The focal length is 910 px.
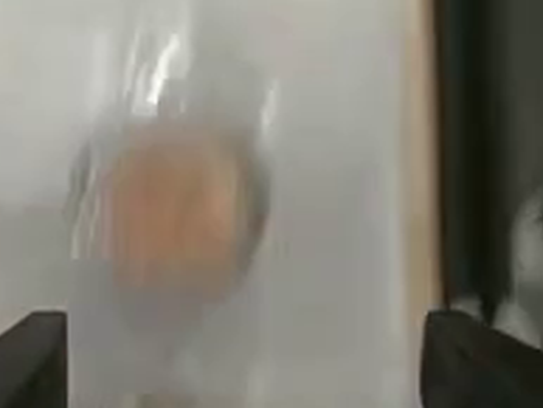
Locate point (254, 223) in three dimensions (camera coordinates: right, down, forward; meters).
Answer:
(-0.005, 0.005, 0.228)

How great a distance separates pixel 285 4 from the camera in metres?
0.226

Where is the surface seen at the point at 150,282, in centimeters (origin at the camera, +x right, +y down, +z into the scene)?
(-3.1, 2.0, 22.6)

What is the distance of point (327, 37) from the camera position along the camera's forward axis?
0.746 ft

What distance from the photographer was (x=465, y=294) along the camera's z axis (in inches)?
9.31

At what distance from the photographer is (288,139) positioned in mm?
228

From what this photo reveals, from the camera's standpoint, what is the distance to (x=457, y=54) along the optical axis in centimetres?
23.2

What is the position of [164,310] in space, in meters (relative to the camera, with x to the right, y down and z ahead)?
(-0.027, 0.027, 0.227)

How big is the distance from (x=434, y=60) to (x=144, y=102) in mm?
73

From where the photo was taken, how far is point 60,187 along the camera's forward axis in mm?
221

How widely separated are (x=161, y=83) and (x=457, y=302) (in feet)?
0.303

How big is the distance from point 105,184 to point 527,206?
4.16 inches

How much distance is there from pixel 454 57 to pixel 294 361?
86 mm

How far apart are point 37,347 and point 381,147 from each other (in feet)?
0.500

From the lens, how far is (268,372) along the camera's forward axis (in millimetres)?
232

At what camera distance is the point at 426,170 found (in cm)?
23.3

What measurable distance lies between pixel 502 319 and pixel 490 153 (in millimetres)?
42

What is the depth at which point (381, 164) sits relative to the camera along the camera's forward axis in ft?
0.760
